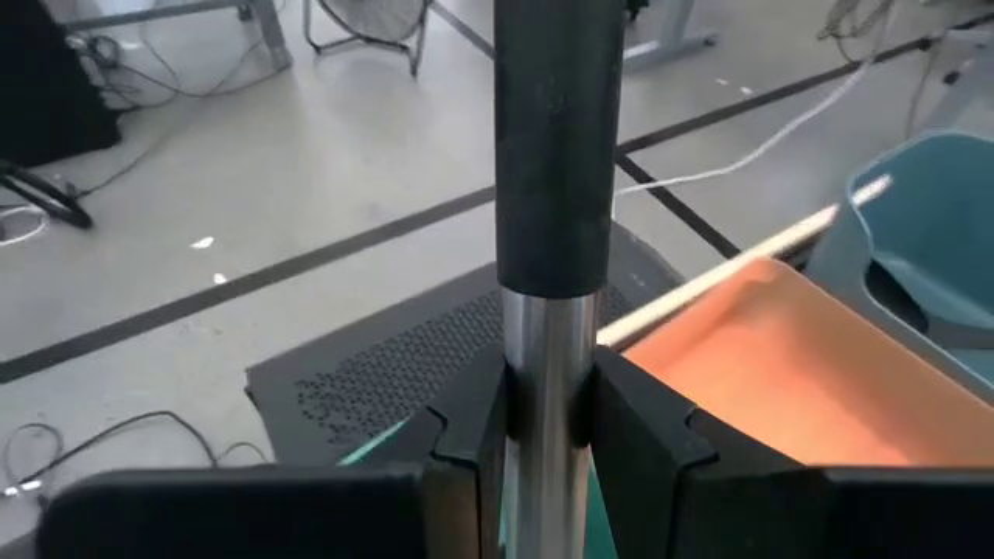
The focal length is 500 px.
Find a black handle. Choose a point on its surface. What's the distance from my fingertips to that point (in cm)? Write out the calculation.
Where the fingertips would meet: at (547, 371), depth ≈ 11.0 cm
Black handle: at (561, 36), depth ≈ 7.2 cm
Forward = object depth - fingertip depth = 7.2 - 11.0 = -3.8 cm
Right of the fingertips ≈ -0.1 cm
Down from the fingertips ≈ -5.5 cm
Total distance = √(forward² + right² + down²) = √((-3.8)² + (-0.1)² + (-5.5)²) = 6.7 cm
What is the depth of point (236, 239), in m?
1.567
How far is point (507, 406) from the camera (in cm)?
9.2
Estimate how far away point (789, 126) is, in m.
2.230
